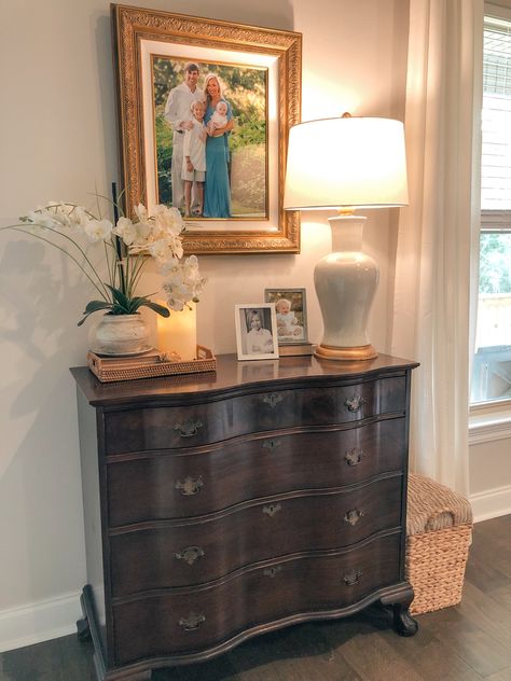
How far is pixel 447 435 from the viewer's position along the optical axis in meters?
2.36

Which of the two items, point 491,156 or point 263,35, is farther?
point 491,156

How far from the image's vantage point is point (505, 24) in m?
2.51

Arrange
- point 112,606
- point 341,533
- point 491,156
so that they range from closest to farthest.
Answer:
point 112,606, point 341,533, point 491,156

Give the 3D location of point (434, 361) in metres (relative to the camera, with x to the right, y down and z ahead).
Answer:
(0.73, 0.08, 2.29)

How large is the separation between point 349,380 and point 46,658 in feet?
4.37

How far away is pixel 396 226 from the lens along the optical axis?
230 cm

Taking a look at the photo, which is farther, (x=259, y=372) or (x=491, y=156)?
(x=491, y=156)

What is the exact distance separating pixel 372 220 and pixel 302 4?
2.70 feet

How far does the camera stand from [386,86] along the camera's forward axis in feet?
7.33

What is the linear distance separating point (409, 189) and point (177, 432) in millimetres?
1372

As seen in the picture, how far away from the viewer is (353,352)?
6.15 ft

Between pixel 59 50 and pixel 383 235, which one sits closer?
pixel 59 50

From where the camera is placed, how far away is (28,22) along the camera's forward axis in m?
1.70

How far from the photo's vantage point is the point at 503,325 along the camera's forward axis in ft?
9.18

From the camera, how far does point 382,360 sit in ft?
6.14

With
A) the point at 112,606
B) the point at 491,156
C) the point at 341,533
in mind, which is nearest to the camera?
the point at 112,606

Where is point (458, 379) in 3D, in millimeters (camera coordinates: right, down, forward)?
(849, 164, 2365)

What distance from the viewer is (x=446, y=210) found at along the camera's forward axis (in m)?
2.24

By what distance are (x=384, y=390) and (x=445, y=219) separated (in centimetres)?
85

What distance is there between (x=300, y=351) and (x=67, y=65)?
1.18 meters

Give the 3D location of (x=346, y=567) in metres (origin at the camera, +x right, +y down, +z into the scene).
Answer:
(0.29, 0.72, 1.81)

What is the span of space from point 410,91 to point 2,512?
2102 millimetres
